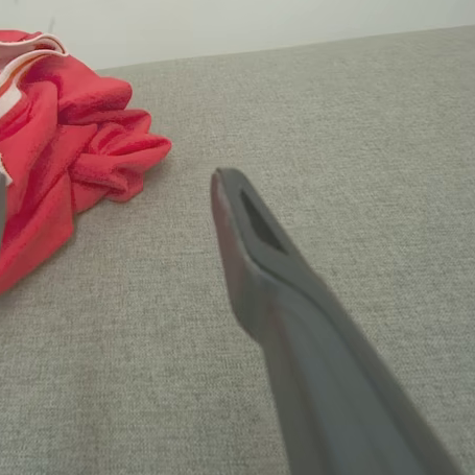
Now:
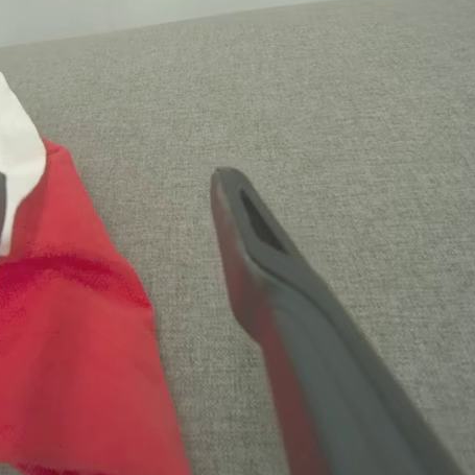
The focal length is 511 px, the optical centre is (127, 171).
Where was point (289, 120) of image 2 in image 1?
[178, 138]
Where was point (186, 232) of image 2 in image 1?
[95, 213]
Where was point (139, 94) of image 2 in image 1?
hidden
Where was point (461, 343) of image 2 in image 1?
hidden
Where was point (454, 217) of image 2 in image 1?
[279, 198]
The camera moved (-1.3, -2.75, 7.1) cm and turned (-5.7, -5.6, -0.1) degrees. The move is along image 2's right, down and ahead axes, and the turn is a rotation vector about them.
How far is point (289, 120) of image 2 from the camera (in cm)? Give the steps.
Match in image 1: (178, 138)
Lens distortion: small
Corrected for the turn = (178, 138) rotated by (5.7, 5.6, 0.1) degrees = (230, 86)
Shift in x = 230 - 289 = -59 px
Pixels from centre = 230 - 127 = 103 px
Depth = (focal length × move right - pixels from centre × move ahead) / shift = (511 × (-1.3) - 103 × 7.1) / (-59) = (-664.3 - 731.3) / (-59) = -1395.6 / (-59) = 23.7 cm
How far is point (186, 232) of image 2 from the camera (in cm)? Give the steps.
Match in image 1: (95, 213)
Lens distortion: small
Corrected for the turn = (95, 213) rotated by (5.7, 5.6, 0.1) degrees = (145, 162)
Shift in y = 162 - 232 = -70 px
Pixels from centre = 162 - 171 = -9 px
Depth = (focal length × move down - pixels from centre × move ahead) / shift = (511 × (-2.75) - (-9) × 7.1) / (-70) = (-1405.25 - (-63.9)) / (-70) = -1341.35 / (-70) = 19.2 cm
